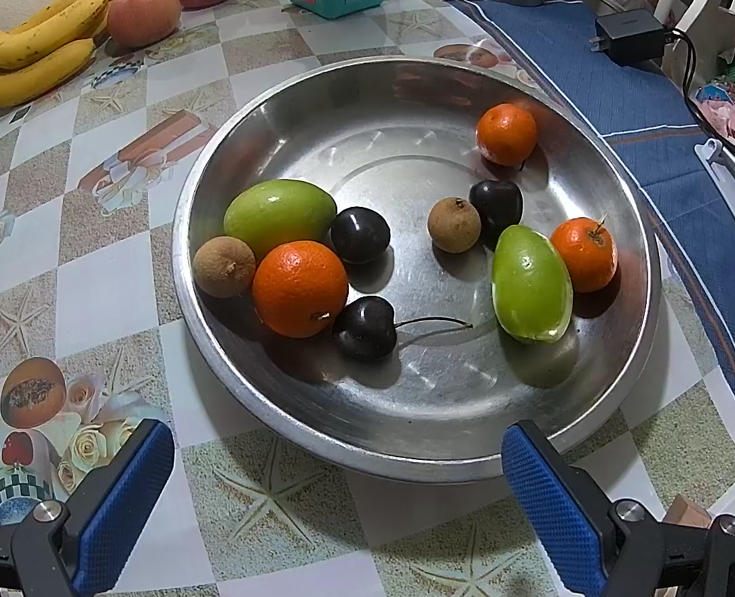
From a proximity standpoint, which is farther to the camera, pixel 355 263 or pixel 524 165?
pixel 524 165

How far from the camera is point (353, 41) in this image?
28.4 centimetres

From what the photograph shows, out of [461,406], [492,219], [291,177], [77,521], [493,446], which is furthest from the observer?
[291,177]

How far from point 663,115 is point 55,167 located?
0.495 m

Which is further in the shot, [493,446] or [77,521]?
[493,446]

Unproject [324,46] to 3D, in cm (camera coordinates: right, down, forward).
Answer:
(-3.0, -19.7, 28.0)

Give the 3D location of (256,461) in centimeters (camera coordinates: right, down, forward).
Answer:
(-4.5, 6.7, 15.7)

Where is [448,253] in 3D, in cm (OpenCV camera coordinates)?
(4.0, -2.2, 20.2)

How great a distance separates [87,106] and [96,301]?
19.3 centimetres

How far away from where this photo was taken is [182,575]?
0.436 ft

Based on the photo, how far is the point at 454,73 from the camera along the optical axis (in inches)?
8.82

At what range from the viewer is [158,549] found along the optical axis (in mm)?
137

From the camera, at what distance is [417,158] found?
22.9cm

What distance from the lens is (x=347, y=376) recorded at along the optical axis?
0.174m

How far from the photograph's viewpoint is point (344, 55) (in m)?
0.273

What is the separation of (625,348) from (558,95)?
8.19 inches

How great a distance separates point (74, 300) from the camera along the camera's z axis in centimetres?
18.7

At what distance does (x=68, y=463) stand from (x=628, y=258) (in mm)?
291

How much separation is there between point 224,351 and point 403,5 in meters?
0.351

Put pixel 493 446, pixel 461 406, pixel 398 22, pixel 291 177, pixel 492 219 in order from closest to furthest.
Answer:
pixel 493 446
pixel 461 406
pixel 492 219
pixel 291 177
pixel 398 22

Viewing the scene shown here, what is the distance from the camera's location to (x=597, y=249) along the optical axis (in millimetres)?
170

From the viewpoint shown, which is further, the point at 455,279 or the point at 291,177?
the point at 291,177
